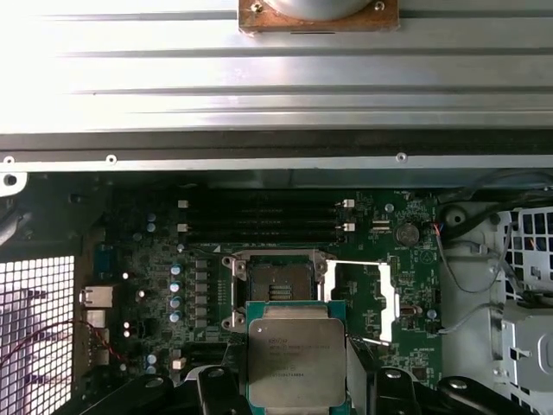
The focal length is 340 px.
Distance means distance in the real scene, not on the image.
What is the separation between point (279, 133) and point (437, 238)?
0.638 feet

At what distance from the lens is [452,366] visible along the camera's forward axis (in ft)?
1.025

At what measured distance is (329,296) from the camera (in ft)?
0.954

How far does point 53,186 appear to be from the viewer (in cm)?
20.2

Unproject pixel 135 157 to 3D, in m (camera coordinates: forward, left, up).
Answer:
(0.162, 0.068, 0.026)

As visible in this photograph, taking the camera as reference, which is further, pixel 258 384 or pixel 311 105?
pixel 311 105

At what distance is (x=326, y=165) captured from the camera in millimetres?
161

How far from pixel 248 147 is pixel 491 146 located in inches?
4.47

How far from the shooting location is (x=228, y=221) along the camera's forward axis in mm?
307

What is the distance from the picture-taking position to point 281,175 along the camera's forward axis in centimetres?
25.3

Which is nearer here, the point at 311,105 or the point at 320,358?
the point at 320,358

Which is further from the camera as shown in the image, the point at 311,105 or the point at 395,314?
the point at 311,105

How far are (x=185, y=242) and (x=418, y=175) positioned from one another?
0.653 feet

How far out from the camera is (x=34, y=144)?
16.3 cm

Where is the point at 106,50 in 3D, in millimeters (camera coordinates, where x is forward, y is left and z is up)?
(336, 169, 160)

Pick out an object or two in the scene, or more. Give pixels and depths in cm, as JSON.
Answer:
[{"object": "cpu cover", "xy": [363, 298], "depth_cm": 30.3}]

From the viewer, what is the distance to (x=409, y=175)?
0.253 metres

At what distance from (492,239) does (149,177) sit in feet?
1.032
